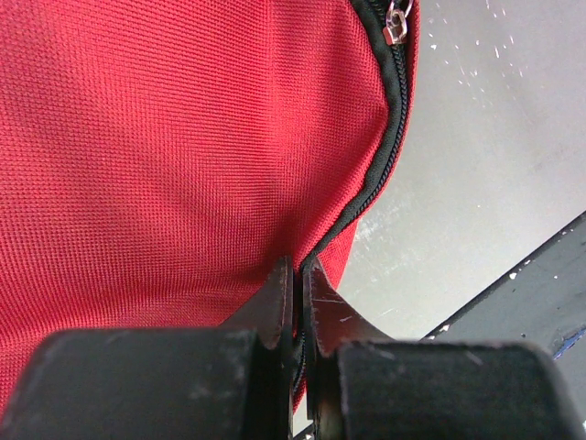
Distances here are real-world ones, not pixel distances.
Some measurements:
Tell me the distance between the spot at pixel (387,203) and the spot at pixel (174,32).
4.8in
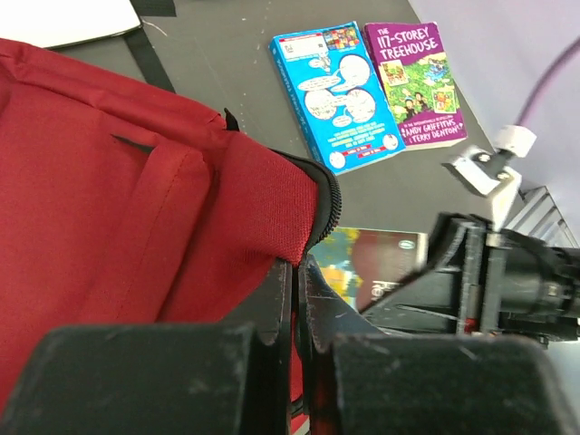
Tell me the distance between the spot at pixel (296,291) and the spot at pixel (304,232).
1.2in
